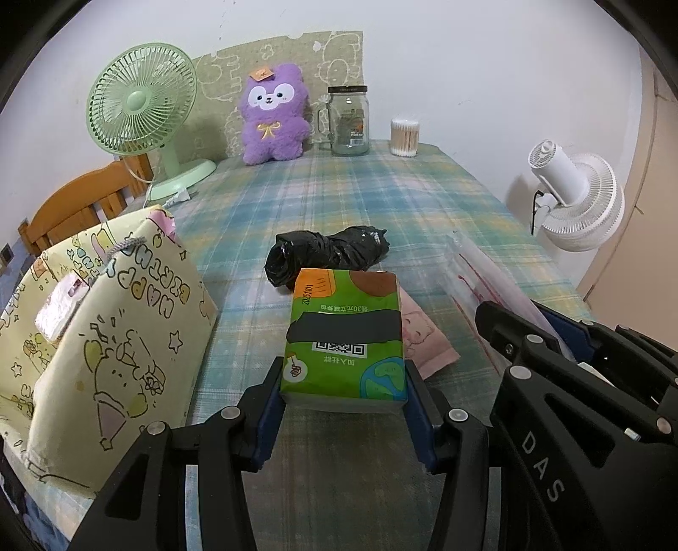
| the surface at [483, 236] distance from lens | 10 in |
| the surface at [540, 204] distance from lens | 18 in |
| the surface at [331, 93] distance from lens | 14 in |
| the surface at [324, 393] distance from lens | 4 in |
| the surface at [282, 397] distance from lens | 4 in |
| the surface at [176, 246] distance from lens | 5 in |
